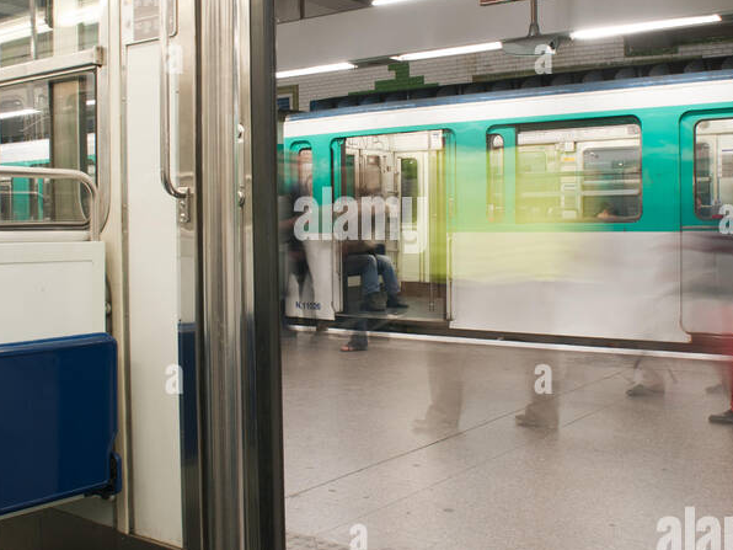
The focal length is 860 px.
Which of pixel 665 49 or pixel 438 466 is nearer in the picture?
pixel 438 466

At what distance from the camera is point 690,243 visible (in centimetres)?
713

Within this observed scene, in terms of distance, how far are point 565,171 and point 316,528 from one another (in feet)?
15.9

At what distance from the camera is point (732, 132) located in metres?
6.92

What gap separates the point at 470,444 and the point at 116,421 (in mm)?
2723

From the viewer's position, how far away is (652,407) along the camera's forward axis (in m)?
5.83

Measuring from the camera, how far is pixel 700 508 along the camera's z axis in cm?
381

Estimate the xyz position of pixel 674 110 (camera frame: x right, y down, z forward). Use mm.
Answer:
(2548, -1362, 7102)

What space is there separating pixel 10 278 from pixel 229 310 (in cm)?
169

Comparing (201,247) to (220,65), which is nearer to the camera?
(220,65)

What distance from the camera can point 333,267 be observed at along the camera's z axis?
949 cm

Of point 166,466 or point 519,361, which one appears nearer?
point 166,466

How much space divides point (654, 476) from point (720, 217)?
3.42 metres

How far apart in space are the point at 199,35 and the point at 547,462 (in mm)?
3038

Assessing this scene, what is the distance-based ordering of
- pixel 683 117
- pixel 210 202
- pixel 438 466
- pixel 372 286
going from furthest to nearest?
pixel 372 286
pixel 683 117
pixel 438 466
pixel 210 202

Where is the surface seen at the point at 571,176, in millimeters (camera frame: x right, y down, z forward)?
(1817, -871, 7607)

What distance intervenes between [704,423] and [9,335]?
4.33 metres

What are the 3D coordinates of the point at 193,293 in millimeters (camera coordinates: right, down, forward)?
(-532, 57, 2635)

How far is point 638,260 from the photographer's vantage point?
7298mm

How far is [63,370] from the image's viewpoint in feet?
8.34

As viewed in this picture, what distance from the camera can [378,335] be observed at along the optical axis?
9.19 meters

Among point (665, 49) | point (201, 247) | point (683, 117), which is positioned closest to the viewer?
point (201, 247)

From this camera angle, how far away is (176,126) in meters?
2.66
